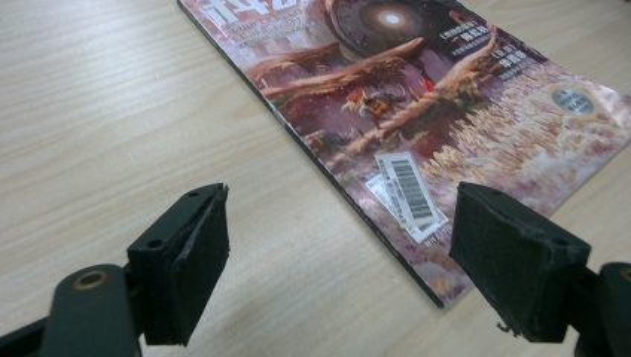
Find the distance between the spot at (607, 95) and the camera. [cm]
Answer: I'd estimate 20.3 cm.
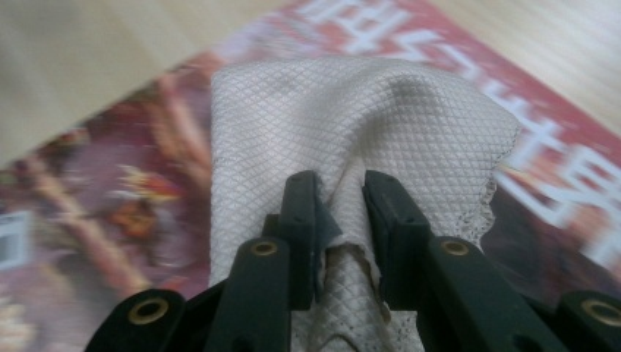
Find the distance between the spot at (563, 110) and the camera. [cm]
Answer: I'd estimate 13.6 cm.
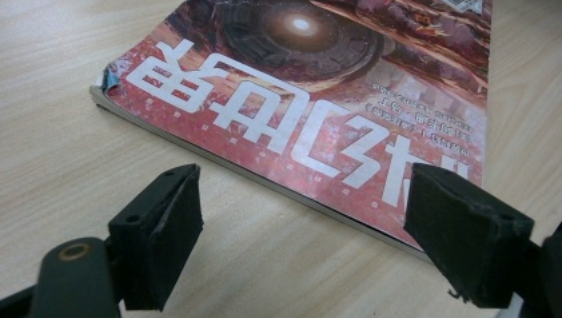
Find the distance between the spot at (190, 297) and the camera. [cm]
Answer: I'd estimate 10.6 cm.
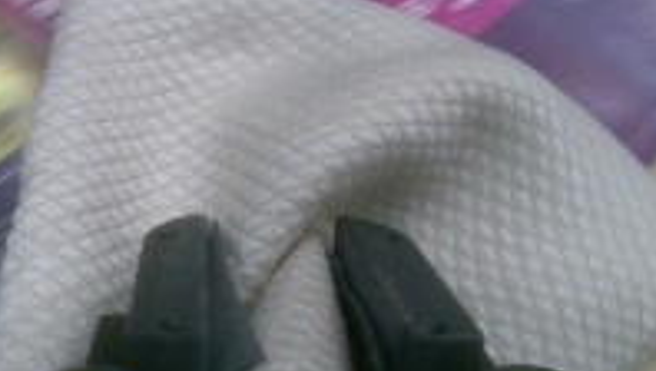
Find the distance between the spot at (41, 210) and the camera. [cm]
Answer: I'd estimate 9.0 cm.
